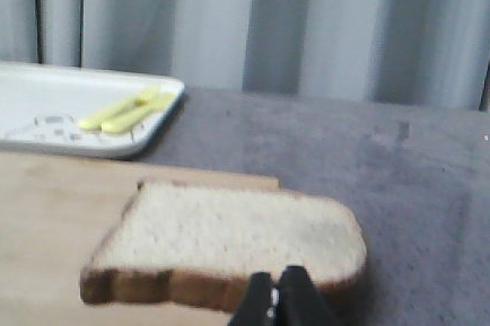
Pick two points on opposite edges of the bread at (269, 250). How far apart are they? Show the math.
Physical size ≈ 13.4 cm
Endpoints: (103, 241), (365, 256)
Size in the image = √((365 - 103)² + (256 - 241)²) = 262 px
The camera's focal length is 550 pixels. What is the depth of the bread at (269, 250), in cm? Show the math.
Depth = focal length · physical size / size in the image = 550 · 13.4 / 262 = 28.1 cm
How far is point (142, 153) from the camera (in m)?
0.492
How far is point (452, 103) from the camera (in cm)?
75.1
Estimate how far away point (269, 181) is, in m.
0.414
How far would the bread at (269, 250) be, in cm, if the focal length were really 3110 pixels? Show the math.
Depth = focal length · physical size / size in the image = 3110 · 13.4 / 262 = 159.1 cm
